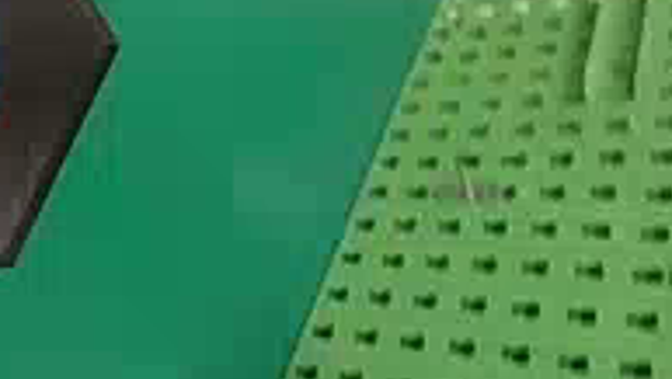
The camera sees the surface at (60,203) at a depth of 50.0 cm.
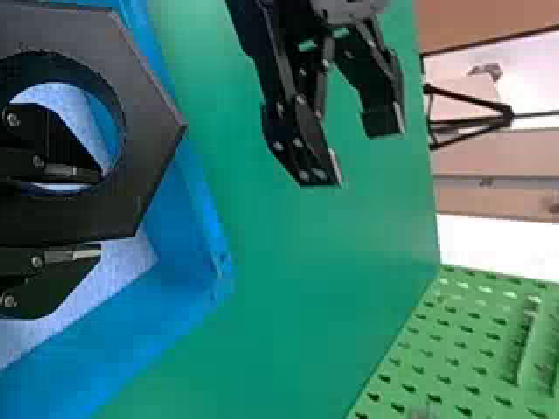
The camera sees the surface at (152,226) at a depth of 34.3 cm.
